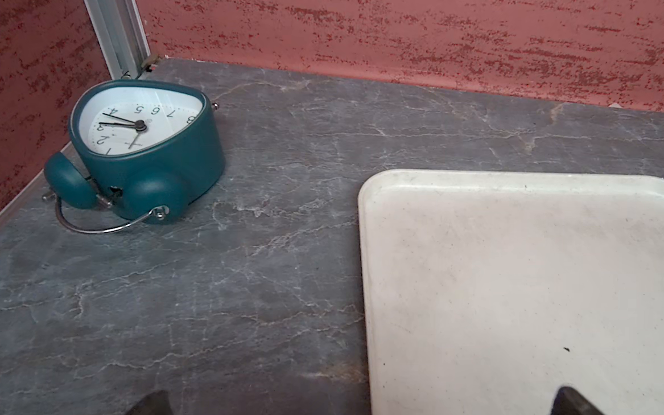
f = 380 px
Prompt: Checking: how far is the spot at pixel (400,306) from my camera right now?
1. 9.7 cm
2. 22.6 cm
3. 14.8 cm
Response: 2

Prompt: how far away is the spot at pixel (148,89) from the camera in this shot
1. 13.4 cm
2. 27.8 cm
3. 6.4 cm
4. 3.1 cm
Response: 2

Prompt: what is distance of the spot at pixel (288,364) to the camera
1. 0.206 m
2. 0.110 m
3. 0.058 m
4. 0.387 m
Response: 1

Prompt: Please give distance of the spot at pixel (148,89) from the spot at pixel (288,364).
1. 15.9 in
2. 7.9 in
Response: 2

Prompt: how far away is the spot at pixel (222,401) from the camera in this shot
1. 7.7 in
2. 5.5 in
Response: 1

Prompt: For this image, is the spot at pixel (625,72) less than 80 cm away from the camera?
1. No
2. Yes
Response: 2

